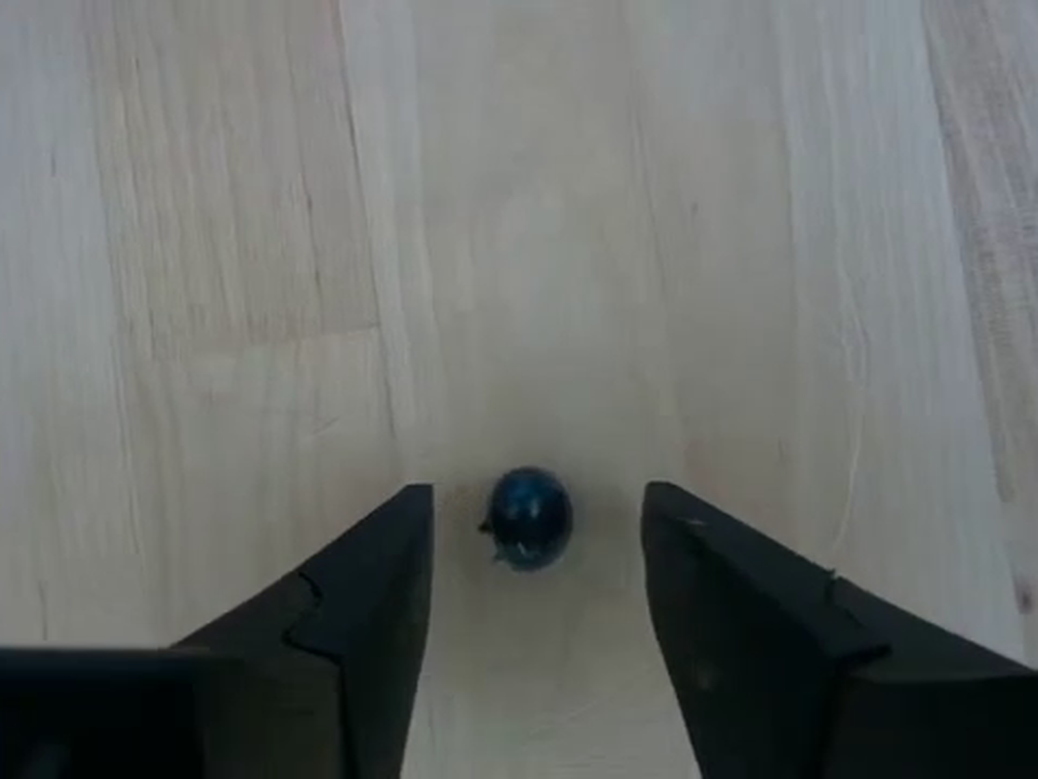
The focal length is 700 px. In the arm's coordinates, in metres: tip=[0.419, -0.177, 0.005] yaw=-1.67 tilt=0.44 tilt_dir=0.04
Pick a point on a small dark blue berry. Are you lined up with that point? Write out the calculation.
Small dark blue berry: pixel (526, 520)
Going straight down, the gripper lands at: (523, 518)
Offset right in the image ≈ 0.001 m
Offset up in the image ≈ 0.000 m
Image right, in the arm's axes = (cos(yaw), sin(yaw)) = (cos(-1.67), sin(-1.67)) = (-0.099, -0.995)
Image up, in the arm's axes = (-sin(yaw), cos(yaw)) = (0.995, -0.099)
Move = offset right · image right + offset up · image up = 0.001 · (-0.099, -0.995) + 0.000 · (0.995, -0.099) = (0.000, -0.001) m
Target = tip + move = (0.419, -0.177) + (0.000, -0.001) = (0.419, -0.178) m
Length of the move = √(0.000² + (-0.001)²) = 0.001 m
Lined up (within 0.02 m)? 0.001 < 0.02, so yes
